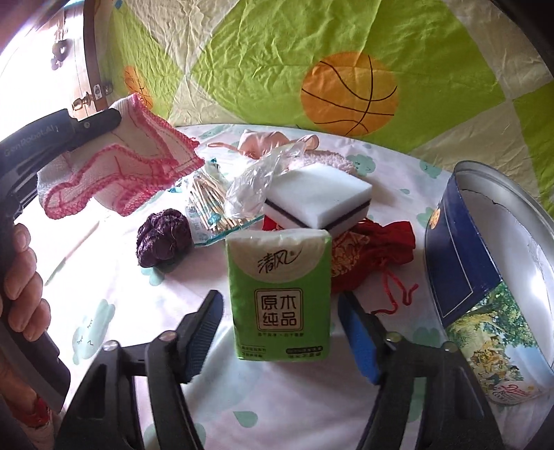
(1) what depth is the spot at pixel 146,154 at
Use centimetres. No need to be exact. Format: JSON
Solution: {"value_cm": 12}
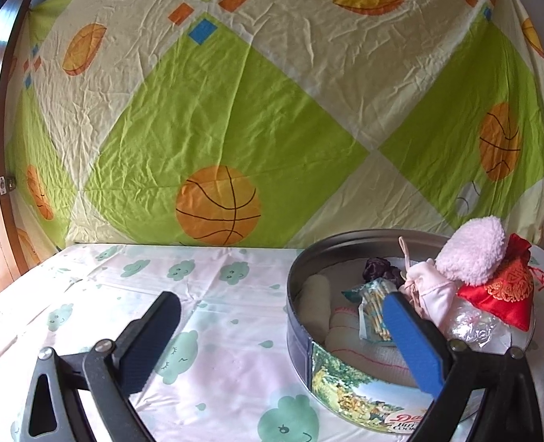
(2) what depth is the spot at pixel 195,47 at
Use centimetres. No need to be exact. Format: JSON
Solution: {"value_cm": 30}
